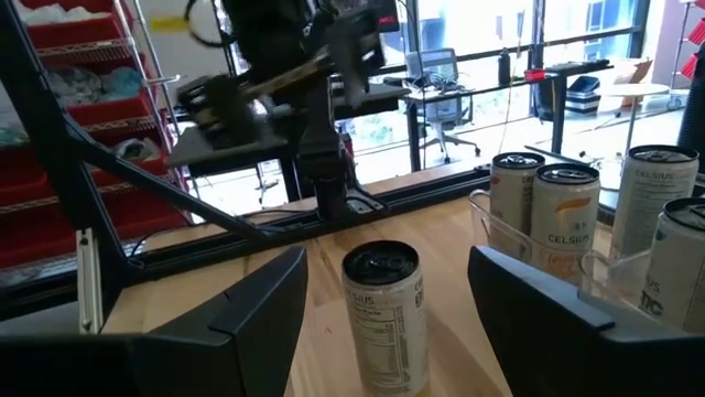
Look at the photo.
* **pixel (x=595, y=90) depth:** 12 feet
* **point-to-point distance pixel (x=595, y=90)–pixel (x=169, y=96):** 13 feet
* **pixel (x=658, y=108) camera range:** 12 feet
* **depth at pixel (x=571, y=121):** 12 feet
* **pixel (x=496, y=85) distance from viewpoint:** 9 feet
